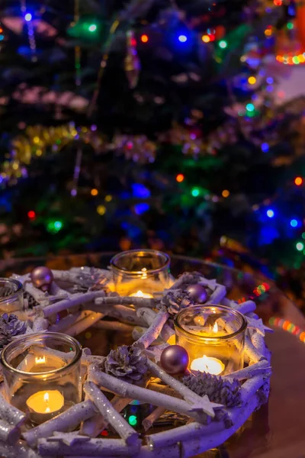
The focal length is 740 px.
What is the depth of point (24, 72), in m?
1.554
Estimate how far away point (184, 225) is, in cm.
171.9
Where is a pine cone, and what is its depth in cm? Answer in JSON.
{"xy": [214, 388], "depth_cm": 69.6}
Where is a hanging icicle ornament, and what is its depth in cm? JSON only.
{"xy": [132, 60], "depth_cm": 146.1}
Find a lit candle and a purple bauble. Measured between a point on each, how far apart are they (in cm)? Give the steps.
Lit candle: at (46, 401), depth ≈ 70.4 cm
Purple bauble: at (174, 359), depth ≈ 73.0 cm
Difference across the image ≈ 12.9 cm
Depth difference = 73.0 − 70.4 = 2.6 cm
Distance = √(difference across the image² + depth difference²) = √(12.9² + 2.6²) = 13.2 cm
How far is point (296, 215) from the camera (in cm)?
177.7
